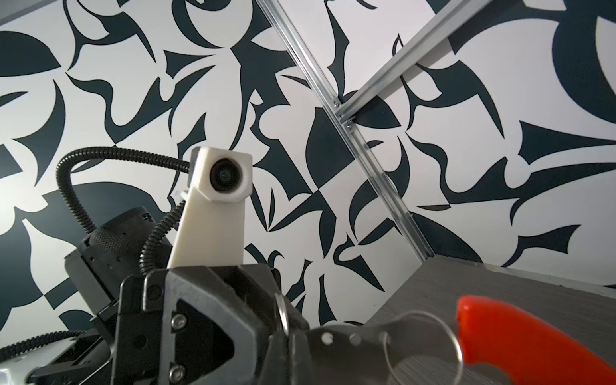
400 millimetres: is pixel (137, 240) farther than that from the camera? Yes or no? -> No
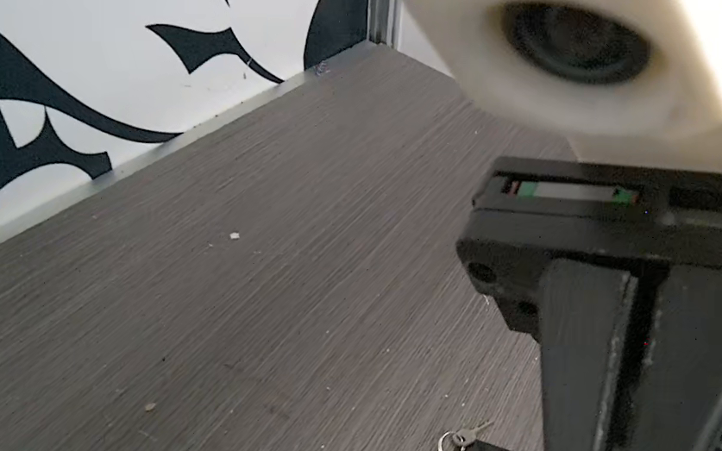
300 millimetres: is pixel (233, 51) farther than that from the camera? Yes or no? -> Yes
